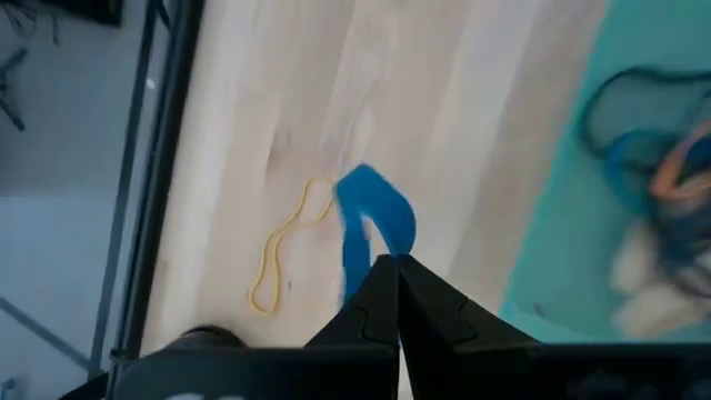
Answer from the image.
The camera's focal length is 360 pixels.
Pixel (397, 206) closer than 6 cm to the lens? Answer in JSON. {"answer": false}
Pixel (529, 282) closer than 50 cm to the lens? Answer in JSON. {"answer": true}
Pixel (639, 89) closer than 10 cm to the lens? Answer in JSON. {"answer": false}
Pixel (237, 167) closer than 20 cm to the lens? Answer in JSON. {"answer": false}
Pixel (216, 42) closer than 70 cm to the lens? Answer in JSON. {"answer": true}
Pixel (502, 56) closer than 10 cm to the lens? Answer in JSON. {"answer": false}
